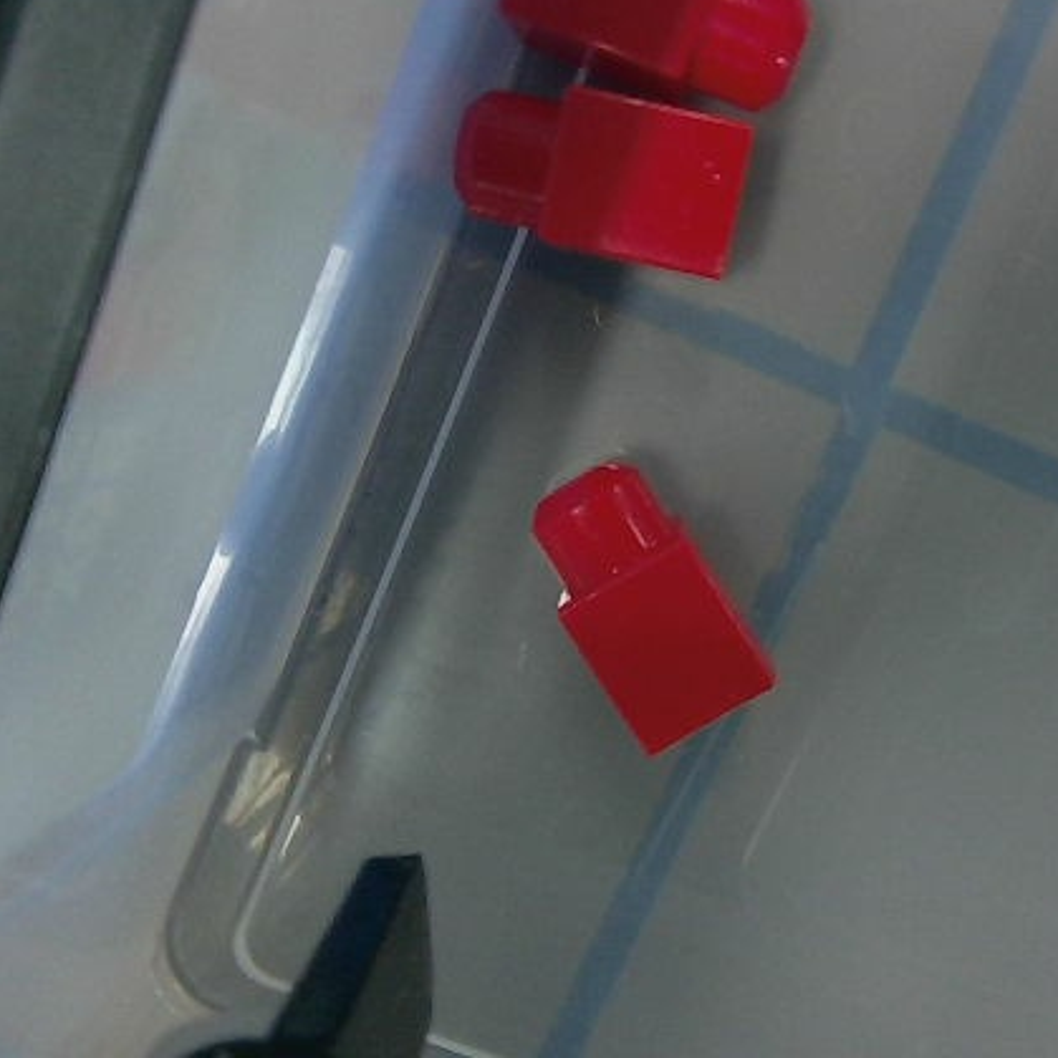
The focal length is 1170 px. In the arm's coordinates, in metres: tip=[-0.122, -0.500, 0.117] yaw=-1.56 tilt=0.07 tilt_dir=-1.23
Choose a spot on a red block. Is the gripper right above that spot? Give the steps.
Red block: at (647, 614)
Spot straight below the gripper: (725, 702)
Offset right in the image: about -0.016 m
Offset up in the image: about 0.018 m
Image right, in the arm's axes = (cos(yaw), sin(yaw)) = (cos(-1.56), sin(-1.56)) = (0.011, -1.000)
Image up, in the arm's axes = (-sin(yaw), cos(yaw)) = (1.000, 0.011)
Move = offset right * image right + offset up * image up = -0.016 * (0.011, -1.000) + 0.018 * (1.000, 0.011) = (0.018, 0.016) m
Target = tip + move = (-0.122, -0.500) + (0.018, 0.016) = (-0.104, -0.484) m
Distance to move = sqrt(0.018^2 + 0.016^2) = 0.024 m
Lined up (within 0.02 m)? 0.024 >= 0.02, so no
